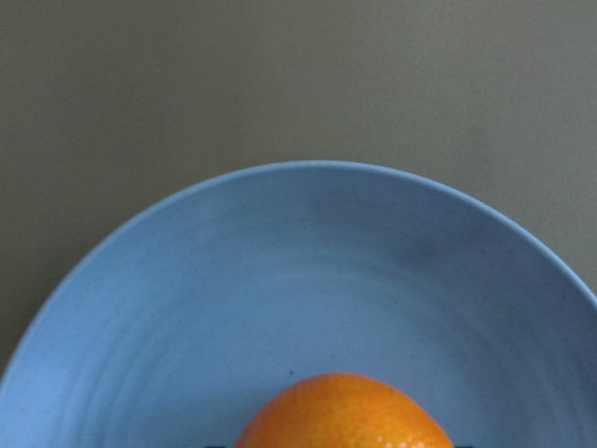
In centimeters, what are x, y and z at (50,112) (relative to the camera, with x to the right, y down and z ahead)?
(-11.5, -5.1, 19.9)

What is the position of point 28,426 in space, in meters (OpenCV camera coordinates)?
(-0.092, 0.069, 0.146)

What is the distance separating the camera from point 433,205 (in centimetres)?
15.5

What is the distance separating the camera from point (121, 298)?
0.522ft

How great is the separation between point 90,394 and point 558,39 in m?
0.24

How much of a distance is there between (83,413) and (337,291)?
10.3cm

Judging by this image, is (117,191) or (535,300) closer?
(535,300)

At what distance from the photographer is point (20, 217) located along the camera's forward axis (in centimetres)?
19.0

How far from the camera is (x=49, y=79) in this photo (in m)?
0.20

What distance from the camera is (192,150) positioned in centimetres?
19.2

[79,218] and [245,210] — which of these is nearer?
[245,210]

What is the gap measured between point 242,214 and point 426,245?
0.232ft

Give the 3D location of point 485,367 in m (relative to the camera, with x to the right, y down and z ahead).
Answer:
(0.070, 0.054, 0.162)

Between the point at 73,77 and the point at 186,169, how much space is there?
7.2 centimetres

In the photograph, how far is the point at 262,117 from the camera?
194 millimetres

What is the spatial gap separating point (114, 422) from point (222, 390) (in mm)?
41

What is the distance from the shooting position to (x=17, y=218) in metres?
0.19

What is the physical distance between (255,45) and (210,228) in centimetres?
9.3

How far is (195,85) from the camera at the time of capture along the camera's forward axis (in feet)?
0.65

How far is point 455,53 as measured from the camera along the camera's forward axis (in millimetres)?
195
